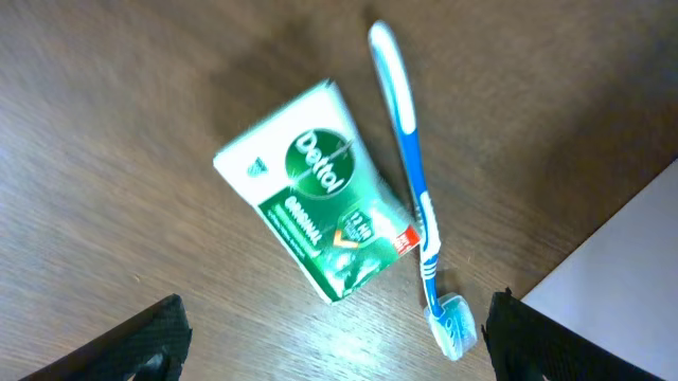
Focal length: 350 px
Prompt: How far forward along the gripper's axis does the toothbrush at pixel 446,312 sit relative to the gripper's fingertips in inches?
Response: 3.1 in

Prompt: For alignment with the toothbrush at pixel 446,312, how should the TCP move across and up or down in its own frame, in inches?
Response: Right 2.5 in; down 3.1 in

